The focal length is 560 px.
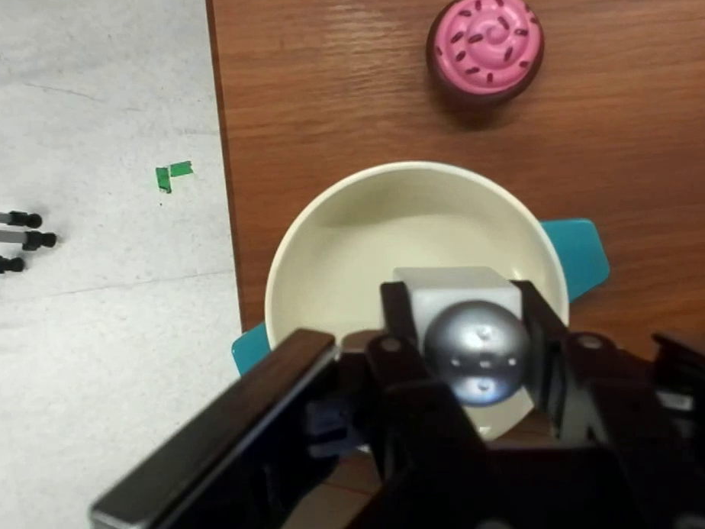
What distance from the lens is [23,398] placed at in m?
1.118

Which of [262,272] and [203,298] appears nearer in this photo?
[262,272]

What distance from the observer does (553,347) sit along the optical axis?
0.125 m

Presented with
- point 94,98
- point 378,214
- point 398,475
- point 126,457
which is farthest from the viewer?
point 126,457

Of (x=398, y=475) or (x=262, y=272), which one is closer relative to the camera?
(x=398, y=475)

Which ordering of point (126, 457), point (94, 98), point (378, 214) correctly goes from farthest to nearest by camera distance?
point (126, 457)
point (94, 98)
point (378, 214)

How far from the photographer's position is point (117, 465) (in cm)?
111.2

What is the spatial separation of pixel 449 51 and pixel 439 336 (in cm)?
14.9

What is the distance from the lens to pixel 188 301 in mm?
1066

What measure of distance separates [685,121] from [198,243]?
2.972 feet

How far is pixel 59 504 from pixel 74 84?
821 mm

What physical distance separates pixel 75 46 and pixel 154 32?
0.493ft

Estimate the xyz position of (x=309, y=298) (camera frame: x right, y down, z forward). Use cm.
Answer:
(-2.1, 1.7, 27.9)

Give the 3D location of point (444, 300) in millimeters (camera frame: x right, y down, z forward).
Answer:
(26, 10, 155)

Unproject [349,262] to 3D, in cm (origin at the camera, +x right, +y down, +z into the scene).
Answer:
(-0.2, -0.1, 28.9)

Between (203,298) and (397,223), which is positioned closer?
(397,223)

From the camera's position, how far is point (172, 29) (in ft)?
3.310

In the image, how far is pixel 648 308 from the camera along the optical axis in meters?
0.276

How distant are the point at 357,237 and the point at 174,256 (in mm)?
843

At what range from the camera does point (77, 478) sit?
44.23 inches

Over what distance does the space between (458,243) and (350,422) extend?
0.185 m

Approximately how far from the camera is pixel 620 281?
27.6cm

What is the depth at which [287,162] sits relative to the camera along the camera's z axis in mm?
288
